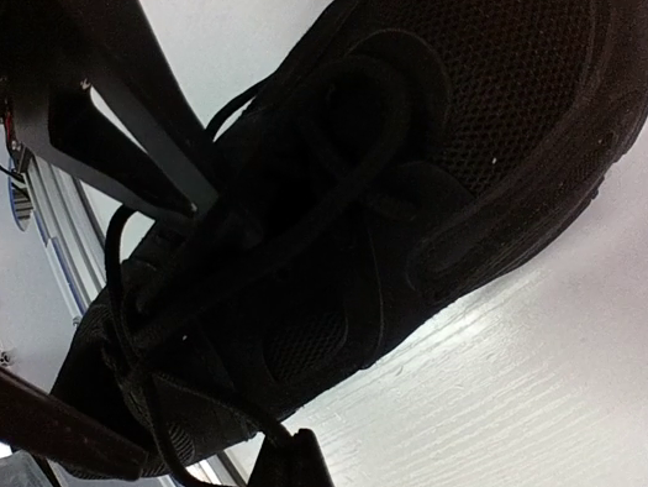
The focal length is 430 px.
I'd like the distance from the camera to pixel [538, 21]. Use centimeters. 7.0 centimeters or so.
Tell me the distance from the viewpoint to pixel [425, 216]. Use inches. Approximately 3.4 inches.
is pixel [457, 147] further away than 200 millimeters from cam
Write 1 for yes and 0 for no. 0
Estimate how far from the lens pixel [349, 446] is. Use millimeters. It's roughly 199 millimeters from the lens.
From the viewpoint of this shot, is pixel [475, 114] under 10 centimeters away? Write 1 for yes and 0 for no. 1
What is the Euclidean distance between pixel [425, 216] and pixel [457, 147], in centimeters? Best guess: 1.6 centimeters.
